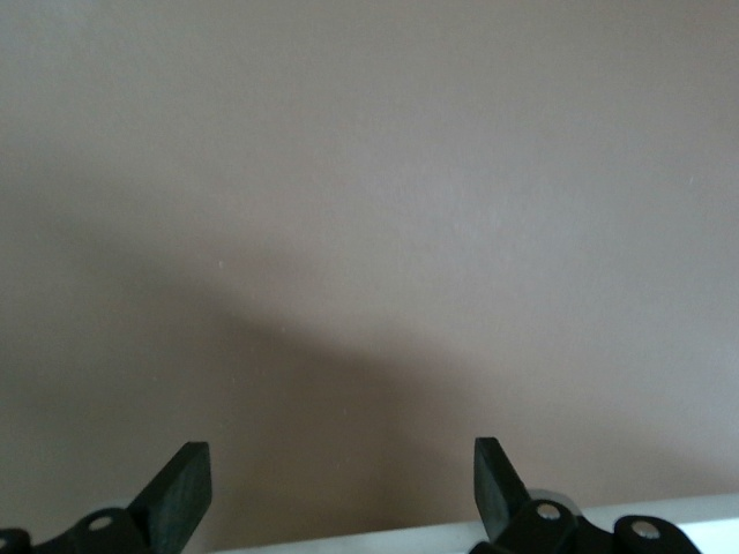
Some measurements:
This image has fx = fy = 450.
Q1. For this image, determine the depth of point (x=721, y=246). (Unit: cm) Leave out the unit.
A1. 35.6

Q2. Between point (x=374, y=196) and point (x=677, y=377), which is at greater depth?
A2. point (x=677, y=377)

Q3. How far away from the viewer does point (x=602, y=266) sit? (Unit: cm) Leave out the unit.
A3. 34.7

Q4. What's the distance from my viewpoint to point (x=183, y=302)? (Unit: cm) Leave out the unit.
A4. 31.6

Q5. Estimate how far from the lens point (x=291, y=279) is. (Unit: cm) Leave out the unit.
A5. 32.2

